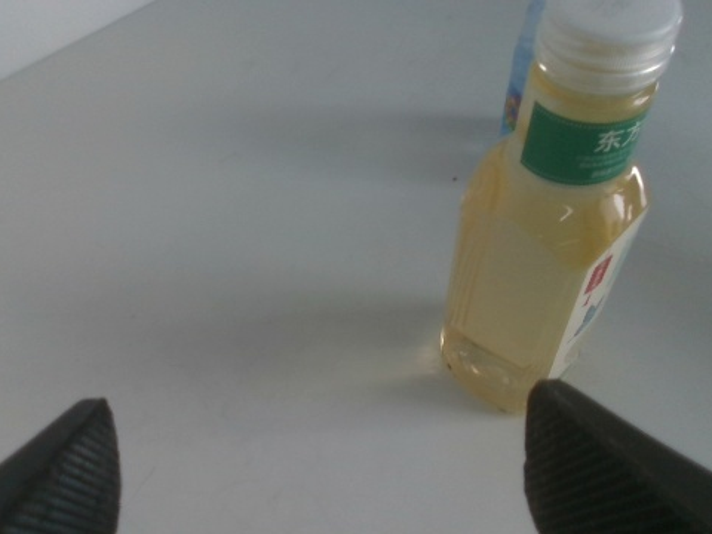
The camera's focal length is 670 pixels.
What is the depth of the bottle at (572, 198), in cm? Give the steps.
Actual size ≈ 6.1 cm
Edges: (484, 160), (638, 226)
Apparent size = √((638 − 484)² + (226 − 160)²) = 168 px
Distance = focal length × actual size / apparent size = 670 × 6.1 / 168 = 24.3 cm
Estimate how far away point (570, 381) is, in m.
0.349
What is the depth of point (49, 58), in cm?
58.0
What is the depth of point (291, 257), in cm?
41.6
